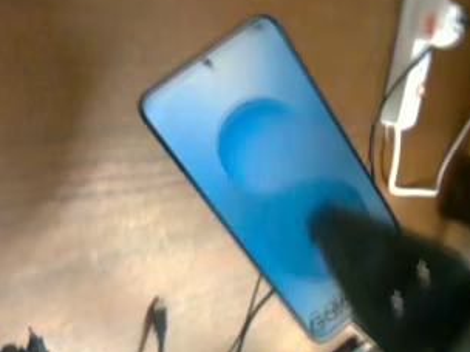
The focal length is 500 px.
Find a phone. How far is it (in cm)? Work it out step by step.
Pixel: (238, 115)
Opposite edges: (225, 224), (347, 138)
Size in pixels = sqrt((347 - 225)^2 + (224 - 138)^2) = 149 px
Actual size ≈ 7.3 cm
Distance = focal length * actual size / size in pixels = 500 * 7.3 / 149 = 24.5 cm
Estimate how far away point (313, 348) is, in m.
0.663
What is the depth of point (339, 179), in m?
0.250
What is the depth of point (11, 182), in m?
0.271
